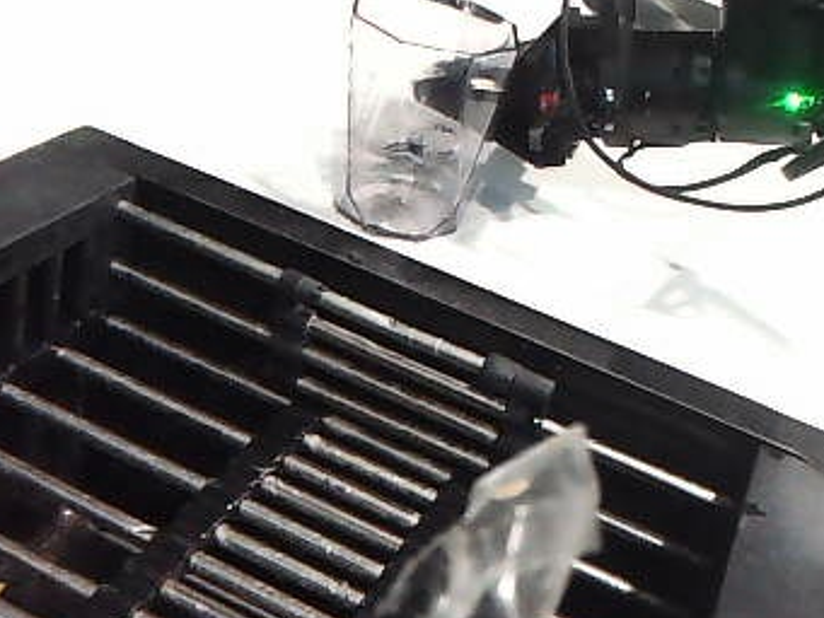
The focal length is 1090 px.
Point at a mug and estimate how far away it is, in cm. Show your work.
Position in the image: (419, 114)
Opposite edges: (348, 106), (489, 123)
Span in the image = √((489 - 348)² + (123 - 106)²) = 142 px
Actual span ≈ 6.4 cm
Depth = focal length × actual span / span in the image = 1090 × 6.4 / 142 = 49.1 cm
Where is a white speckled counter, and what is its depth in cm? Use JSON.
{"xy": [102, 47], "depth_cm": 63.0}
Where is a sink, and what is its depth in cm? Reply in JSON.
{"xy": [801, 554], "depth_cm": 38.7}
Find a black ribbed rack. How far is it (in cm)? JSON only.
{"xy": [175, 430], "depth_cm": 47.3}
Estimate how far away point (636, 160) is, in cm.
66.6
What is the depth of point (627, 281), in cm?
54.1
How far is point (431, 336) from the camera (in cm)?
47.0
